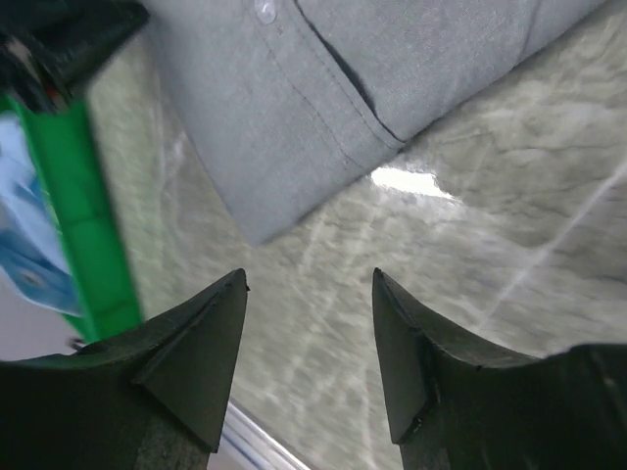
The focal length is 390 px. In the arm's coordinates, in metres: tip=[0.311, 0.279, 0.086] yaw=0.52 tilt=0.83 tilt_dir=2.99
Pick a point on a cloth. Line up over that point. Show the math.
Cloth: pixel (299, 95)
Where the gripper would land: (402, 228)
Offset right in the picture: about -0.044 m
Offset up in the picture: about 0.064 m
Picture right, in the arm's axes = (cos(yaw), sin(yaw)) = (cos(0.52), sin(0.52)) = (0.868, 0.497)
Picture up, in the arm's axes = (-sin(yaw), cos(yaw)) = (-0.497, 0.868)
Move = offset right * picture right + offset up * picture up = -0.044 * (0.868, 0.497) + 0.064 * (-0.497, 0.868) = (-0.070, 0.034) m
Target = tip + move = (0.311, 0.279) + (-0.070, 0.034) = (0.241, 0.313) m
Length of the move = sqrt((-0.070)^2 + 0.034^2) = 0.078 m
Lined up before the move (within 0.02 m)? 0.078 >= 0.02, so no
